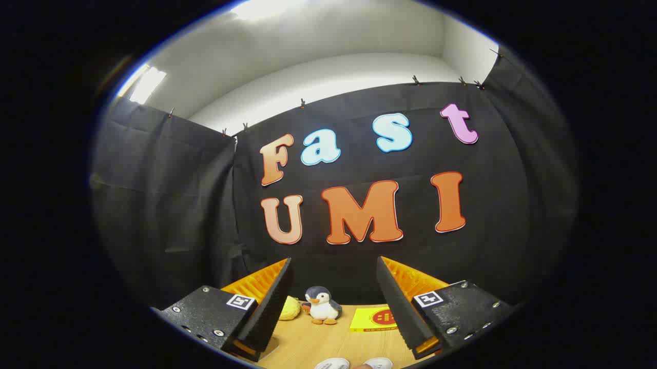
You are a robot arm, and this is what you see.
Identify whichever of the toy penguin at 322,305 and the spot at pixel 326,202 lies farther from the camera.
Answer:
The spot at pixel 326,202
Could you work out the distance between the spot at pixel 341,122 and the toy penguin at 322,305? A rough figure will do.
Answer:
1.08 metres
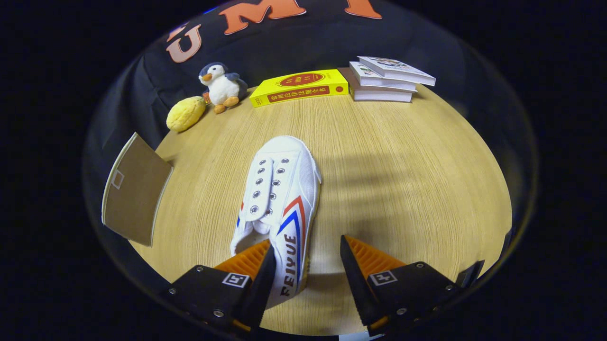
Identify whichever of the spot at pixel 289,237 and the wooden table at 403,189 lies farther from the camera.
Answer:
The wooden table at 403,189
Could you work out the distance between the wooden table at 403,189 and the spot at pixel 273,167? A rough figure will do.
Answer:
0.17 metres
